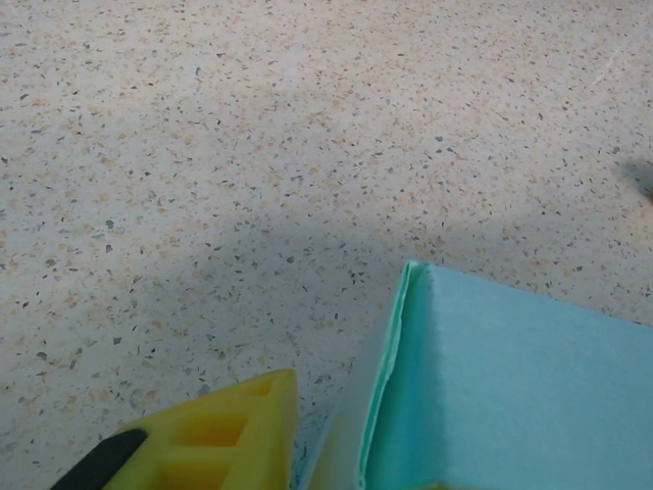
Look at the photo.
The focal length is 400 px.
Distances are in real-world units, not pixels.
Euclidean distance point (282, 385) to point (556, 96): 10.2 inches.
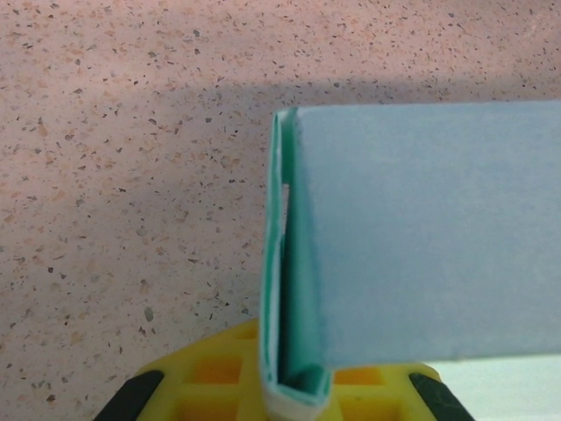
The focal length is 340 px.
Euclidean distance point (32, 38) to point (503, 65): 10.7 inches.
